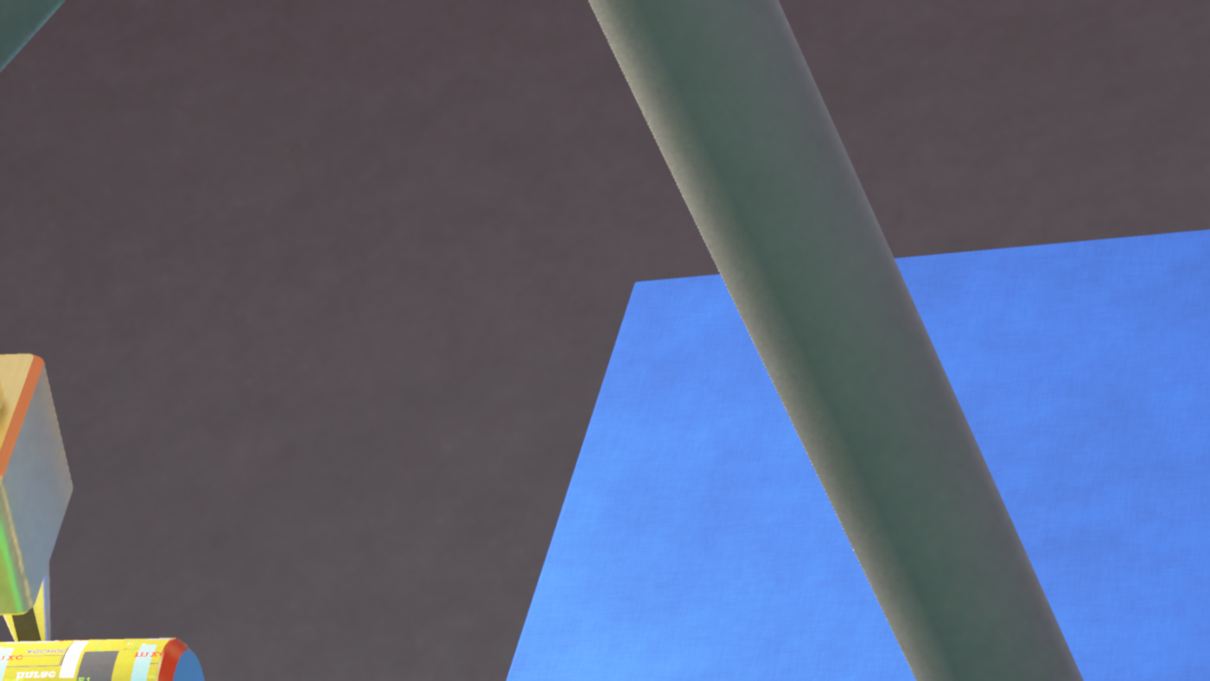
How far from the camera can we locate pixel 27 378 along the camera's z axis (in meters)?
1.359

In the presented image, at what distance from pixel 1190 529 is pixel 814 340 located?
1.822ft

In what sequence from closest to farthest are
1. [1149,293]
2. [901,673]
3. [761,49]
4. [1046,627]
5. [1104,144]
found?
[761,49] < [1046,627] < [901,673] < [1149,293] < [1104,144]

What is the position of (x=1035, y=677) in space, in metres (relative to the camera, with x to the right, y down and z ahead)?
(0.144, 0.113, 1.380)

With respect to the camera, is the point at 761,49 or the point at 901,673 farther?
the point at 901,673

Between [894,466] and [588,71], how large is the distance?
2.472 m

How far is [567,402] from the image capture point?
3389mm

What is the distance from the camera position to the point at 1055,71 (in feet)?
11.685

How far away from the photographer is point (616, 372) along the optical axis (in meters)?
2.008

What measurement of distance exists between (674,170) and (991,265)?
2.448 feet

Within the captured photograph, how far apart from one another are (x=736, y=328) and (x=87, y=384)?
1.679 m

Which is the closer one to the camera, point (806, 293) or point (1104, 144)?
point (806, 293)

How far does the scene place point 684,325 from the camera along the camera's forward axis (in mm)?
2022

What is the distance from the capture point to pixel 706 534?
1.892 metres

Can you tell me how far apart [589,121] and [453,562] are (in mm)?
584

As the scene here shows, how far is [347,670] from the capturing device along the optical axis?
3.201m

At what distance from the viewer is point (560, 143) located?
369.0 cm

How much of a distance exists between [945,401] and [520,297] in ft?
7.247

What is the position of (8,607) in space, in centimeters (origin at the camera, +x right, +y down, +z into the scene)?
(-19.5, 8.7, 134.5)

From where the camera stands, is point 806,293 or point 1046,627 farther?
point 1046,627

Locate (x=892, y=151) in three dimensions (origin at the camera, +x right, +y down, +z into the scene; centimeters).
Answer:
(24.7, -16.2, 353.7)

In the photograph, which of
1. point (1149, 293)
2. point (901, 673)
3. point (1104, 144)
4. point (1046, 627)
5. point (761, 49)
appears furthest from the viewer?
point (1104, 144)

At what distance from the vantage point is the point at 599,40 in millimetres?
3806
